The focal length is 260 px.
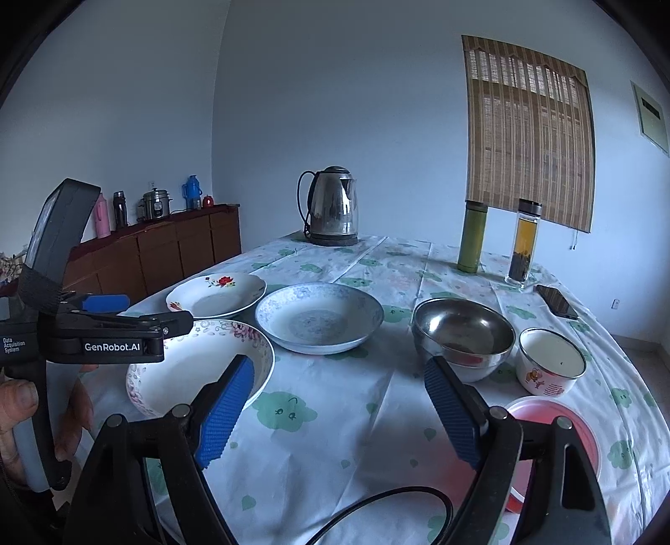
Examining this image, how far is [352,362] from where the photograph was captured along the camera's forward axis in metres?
0.30

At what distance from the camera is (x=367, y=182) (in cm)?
191.2

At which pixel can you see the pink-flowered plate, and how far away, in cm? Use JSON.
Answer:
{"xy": [196, 368], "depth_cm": 26.1}

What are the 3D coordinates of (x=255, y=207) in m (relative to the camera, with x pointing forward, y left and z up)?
(2.400, 0.818, 0.815)

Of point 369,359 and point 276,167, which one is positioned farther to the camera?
point 276,167

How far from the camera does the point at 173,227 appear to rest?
177.7 cm

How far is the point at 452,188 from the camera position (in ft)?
5.52

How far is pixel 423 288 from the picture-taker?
0.50 m

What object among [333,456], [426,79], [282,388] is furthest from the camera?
[426,79]

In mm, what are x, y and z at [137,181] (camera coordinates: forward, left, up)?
(1634, 1788, 962)

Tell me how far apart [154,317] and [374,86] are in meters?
2.19

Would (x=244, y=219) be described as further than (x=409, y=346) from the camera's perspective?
Yes

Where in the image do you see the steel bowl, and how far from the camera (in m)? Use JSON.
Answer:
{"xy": [463, 331], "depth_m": 0.299}

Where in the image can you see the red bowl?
(585,438)

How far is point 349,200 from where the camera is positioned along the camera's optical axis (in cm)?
76.6

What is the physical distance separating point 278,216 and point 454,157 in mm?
1636

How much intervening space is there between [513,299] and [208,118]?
3130 millimetres

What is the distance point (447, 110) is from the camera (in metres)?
1.45

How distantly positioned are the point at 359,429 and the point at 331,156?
2.11m

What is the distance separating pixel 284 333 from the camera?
0.34m
